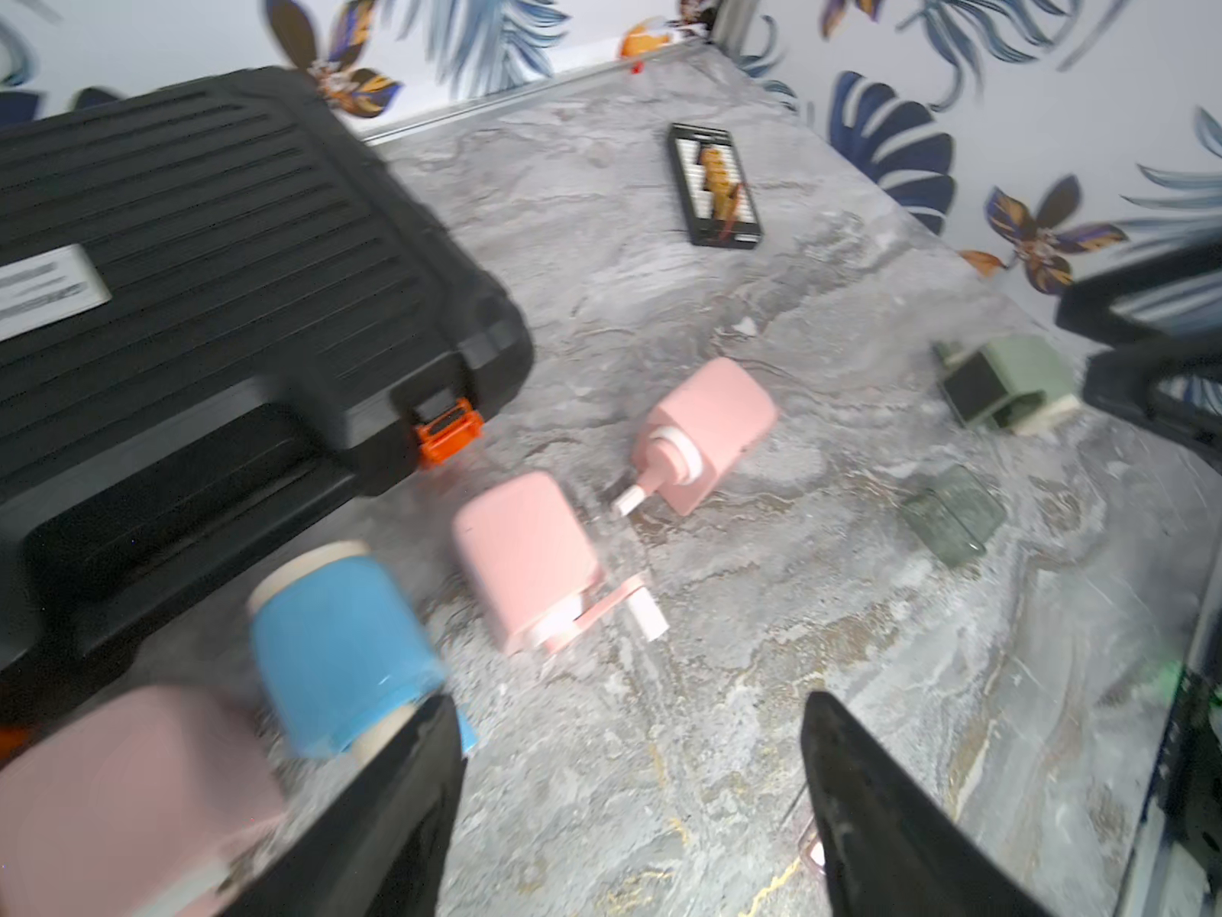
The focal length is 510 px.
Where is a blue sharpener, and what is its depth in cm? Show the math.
Location: (341, 643)
Opposite edges: (289, 584), (379, 721)
Apparent span = √((379 - 289)² + (721 - 584)²) = 164 px
Actual span ≈ 6.2 cm
Depth = focal length × actual span / apparent span = 510 × 6.2 / 164 = 19.3 cm
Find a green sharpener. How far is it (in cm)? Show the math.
Location: (1009, 380)
Opposite edges: (1001, 337), (1016, 434)
Apparent span = √((1016 - 1001)² + (434 - 337)²) = 98 px
Actual span ≈ 8.4 cm
Depth = focal length × actual span / apparent span = 510 × 8.4 / 98 = 43.7 cm
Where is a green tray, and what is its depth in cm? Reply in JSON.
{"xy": [953, 513], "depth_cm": 40.1}
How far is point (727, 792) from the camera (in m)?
0.28
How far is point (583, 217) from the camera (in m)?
0.45
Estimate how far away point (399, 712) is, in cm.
20.6
